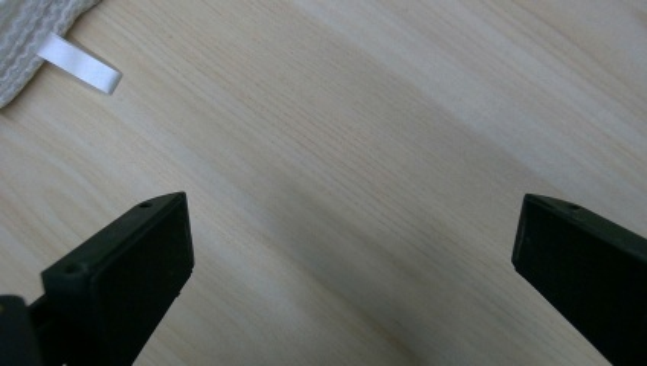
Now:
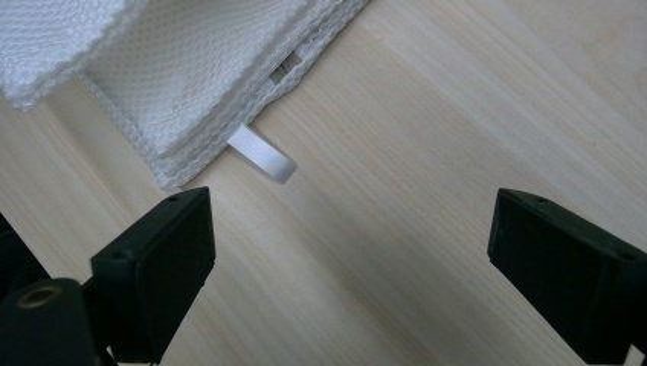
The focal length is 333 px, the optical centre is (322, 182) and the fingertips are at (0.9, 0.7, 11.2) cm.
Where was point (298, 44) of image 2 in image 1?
out of view
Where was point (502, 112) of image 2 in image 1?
out of view
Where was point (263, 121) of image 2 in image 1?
[82, 32]
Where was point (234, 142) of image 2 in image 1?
[51, 57]
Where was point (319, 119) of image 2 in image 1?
[139, 23]
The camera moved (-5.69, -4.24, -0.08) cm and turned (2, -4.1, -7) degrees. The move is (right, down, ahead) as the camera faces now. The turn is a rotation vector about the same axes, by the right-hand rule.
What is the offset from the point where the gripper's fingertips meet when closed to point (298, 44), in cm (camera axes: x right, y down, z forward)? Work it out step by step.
Same point in image 1: out of view, so can't triangulate
Estimated depth ≈ 14.8 cm
Right of the camera = (x − centre x) × depth / focal length = (298 − 322) × 14.8 / 333 = -1.1 cm
Down from the camera = (y − centre y) × depth / focal length = (44 − 182) × 14.8 / 333 = -6.1 cm
From the fingertips = (right, down, depth) − fingertips = (-1.1, -6.1, 14.8) − (0.9, 0.7, 11.2) = (-2.0, -6.8, 3.6) cm
Between the fingers? no
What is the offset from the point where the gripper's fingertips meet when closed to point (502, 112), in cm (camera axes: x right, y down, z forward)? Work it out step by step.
Same point in image 1: out of view, so can't triangulate
Estimated depth ≈ 13.5 cm
Right of the camera = (x − centre x) × depth / focal length = (502 − 322) × 13.5 / 333 = 7.3 cm
Down from the camera = (y − centre y) × depth / focal length = (112 − 182) × 13.5 / 333 = -2.8 cm
From the fingertips = (right, down, depth) − fingertips = (7.3, -2.8, 13.5) − (0.9, 0.7, 11.2) = (6.4, -3.5, 2.3) cm
Between the fingers? no
